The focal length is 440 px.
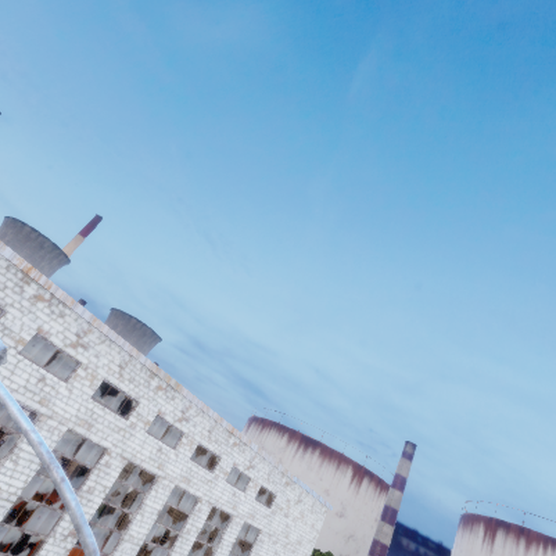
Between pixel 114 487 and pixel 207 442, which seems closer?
pixel 207 442

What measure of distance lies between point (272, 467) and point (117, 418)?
1652cm

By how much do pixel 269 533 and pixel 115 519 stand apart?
49.2 feet

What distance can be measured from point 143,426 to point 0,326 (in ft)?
32.8

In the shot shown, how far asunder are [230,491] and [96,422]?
13.5 m

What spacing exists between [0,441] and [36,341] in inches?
971

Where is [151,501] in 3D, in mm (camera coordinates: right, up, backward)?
(-6963, -12333, -27890)

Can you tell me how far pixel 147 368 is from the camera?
84.3 ft

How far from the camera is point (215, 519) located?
4048cm

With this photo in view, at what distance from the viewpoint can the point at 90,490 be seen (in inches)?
966

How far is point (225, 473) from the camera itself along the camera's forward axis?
3276 centimetres

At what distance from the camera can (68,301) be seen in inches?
838

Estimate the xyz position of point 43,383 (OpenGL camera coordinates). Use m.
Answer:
(-10.27, -4.42, -21.47)

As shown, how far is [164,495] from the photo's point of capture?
28598mm

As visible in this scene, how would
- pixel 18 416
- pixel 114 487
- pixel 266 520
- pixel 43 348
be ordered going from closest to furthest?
pixel 18 416 < pixel 266 520 < pixel 43 348 < pixel 114 487

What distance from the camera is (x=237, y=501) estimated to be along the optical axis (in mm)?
34405

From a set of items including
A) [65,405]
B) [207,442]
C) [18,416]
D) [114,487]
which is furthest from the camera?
[114,487]

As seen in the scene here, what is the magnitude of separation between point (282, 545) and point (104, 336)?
2706 cm

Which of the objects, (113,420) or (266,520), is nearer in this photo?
(113,420)

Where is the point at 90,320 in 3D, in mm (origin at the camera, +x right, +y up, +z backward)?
(-8750, -1800, -22323)

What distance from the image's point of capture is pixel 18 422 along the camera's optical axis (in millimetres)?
3372

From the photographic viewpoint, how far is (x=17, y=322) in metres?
20.0

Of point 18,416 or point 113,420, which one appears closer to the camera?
point 18,416
